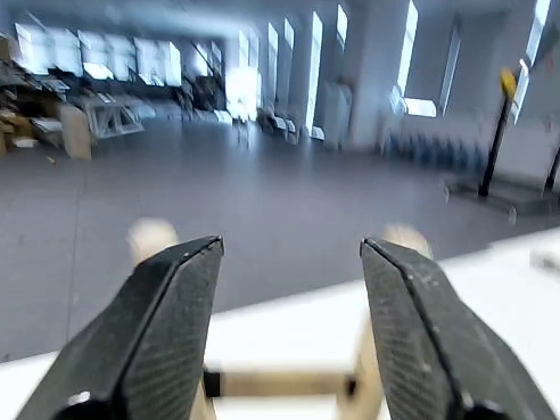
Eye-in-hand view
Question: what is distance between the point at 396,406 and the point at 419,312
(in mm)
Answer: My estimate is 23 mm.

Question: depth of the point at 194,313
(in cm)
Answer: That's 8 cm.

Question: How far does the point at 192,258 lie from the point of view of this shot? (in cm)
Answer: Approximately 8 cm.

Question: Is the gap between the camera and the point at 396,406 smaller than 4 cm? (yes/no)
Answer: no

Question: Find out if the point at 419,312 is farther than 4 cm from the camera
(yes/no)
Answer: yes

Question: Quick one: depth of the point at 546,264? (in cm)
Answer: Close to 73 cm.

